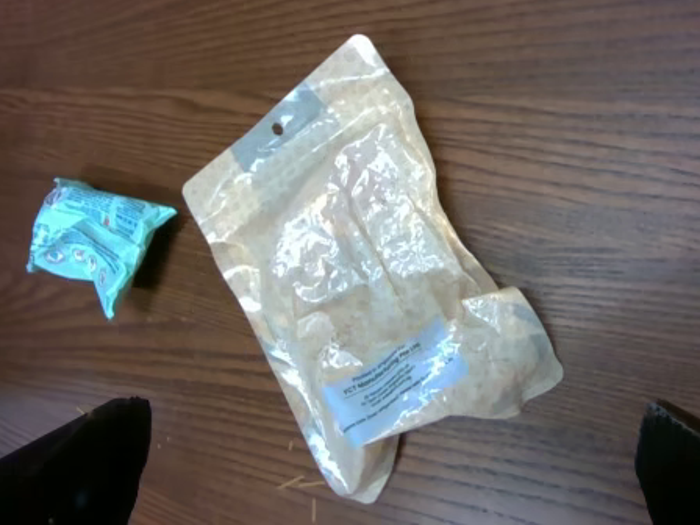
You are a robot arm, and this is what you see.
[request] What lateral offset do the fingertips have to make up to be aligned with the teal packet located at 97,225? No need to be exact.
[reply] My estimate is 21 centimeters left.
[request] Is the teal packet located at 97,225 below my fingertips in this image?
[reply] No.
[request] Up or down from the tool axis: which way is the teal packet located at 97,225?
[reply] Go down.
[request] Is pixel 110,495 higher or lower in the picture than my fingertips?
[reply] Pixel 110,495 is lower in the picture.
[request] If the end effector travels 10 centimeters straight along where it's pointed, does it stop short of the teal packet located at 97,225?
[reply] yes
